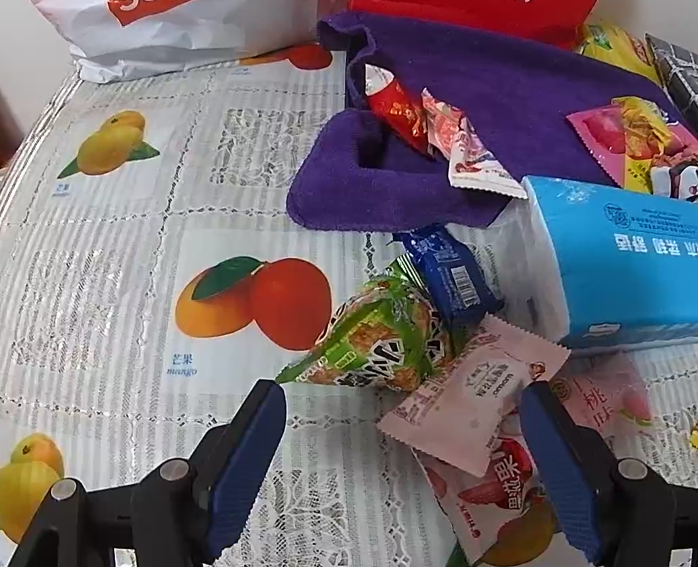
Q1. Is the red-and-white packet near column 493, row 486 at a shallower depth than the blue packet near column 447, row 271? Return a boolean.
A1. true

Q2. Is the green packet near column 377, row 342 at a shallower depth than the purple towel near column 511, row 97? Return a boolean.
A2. true

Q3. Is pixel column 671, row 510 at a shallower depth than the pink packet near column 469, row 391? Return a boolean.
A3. true

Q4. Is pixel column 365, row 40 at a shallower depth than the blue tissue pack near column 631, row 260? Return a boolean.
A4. false

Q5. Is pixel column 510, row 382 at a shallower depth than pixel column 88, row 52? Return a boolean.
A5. true

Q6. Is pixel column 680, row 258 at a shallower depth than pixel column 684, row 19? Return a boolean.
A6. true

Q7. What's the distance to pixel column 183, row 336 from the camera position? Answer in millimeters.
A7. 198

